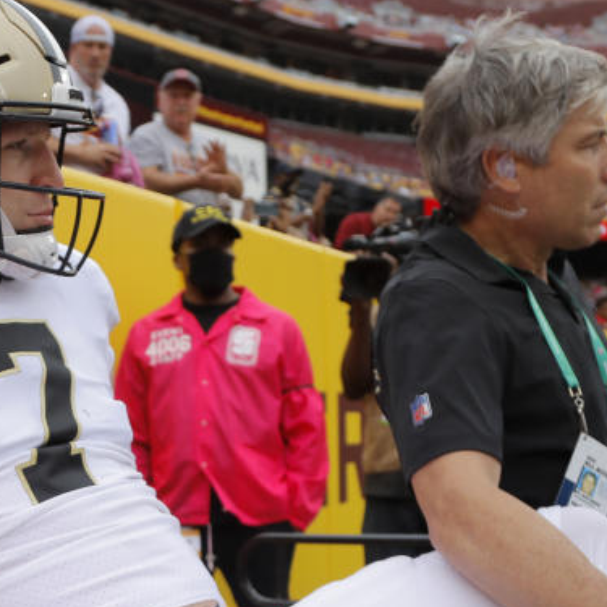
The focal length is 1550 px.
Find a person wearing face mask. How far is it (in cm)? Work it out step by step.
Pixel: (225, 408)
Edges: (186, 214), (264, 593)
Size in the image = √((264 − 186)² + (593 − 214)²) = 387 px
Real size ≈ 102.9 cm
Distance from the camera = focal length × real size / size in the image = 1550 × 102.9 / 387 = 412.1 cm
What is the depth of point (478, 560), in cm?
196.5
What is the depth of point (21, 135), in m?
1.844
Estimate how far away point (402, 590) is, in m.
1.979
